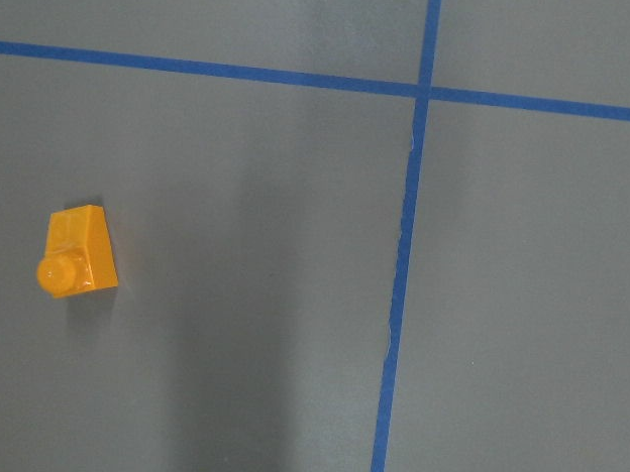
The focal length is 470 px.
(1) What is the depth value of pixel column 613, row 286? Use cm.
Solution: I'd say 35.0 centimetres.
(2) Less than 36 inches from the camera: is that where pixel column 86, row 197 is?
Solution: Yes
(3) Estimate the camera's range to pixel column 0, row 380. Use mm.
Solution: 361 millimetres from the camera.
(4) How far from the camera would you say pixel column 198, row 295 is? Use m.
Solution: About 0.358 metres from the camera.
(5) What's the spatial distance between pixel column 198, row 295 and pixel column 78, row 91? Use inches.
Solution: approx 7.3 inches
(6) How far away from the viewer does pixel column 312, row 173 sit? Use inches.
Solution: Its depth is about 14.1 inches.
